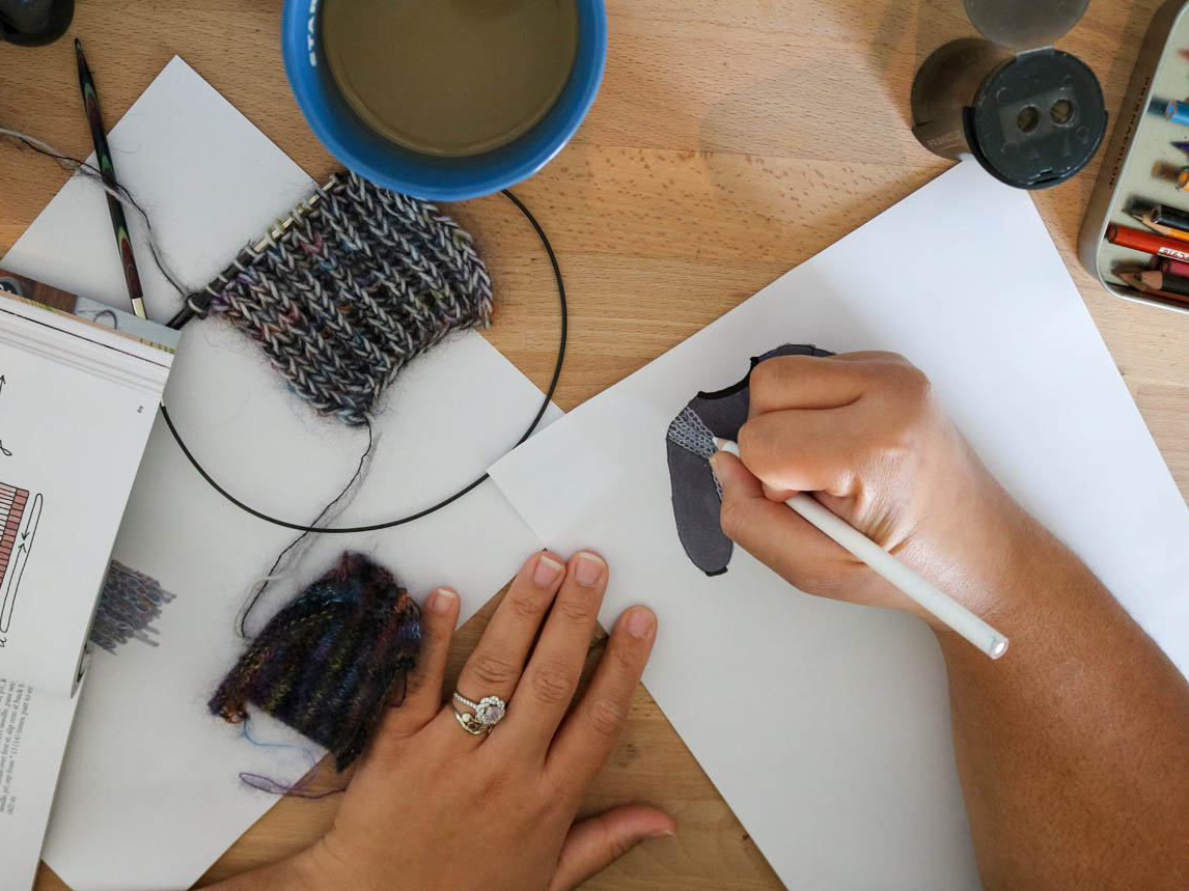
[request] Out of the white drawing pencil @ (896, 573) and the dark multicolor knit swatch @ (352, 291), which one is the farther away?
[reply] The dark multicolor knit swatch
